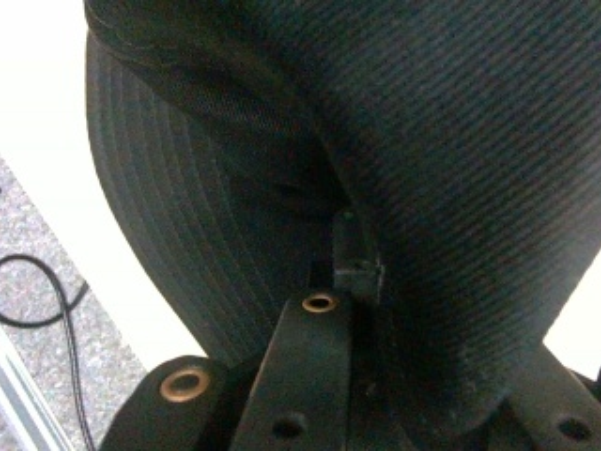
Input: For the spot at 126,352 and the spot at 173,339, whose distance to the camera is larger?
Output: Of the spot at 126,352 and the spot at 173,339, the more remote from the camera is the spot at 126,352.
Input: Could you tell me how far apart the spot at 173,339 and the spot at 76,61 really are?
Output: The spot at 76,61 lies at a distance from the spot at 173,339 of about 18 cm.
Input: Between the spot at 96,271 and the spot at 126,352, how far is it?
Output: Going straight from the spot at 126,352 to the spot at 96,271 covers 75 cm.
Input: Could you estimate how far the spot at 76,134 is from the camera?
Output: Seen from the camera, the spot at 76,134 lies at a depth of 26 cm.
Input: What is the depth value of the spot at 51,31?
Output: From the lens, the spot at 51,31 is about 27 cm away.
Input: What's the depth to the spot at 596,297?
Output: The camera sees the spot at 596,297 at a depth of 22 cm.
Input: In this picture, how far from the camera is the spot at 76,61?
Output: The spot at 76,61 is at a depth of 27 cm.
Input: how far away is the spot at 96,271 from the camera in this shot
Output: The distance from the camera to the spot at 96,271 is 26 cm.
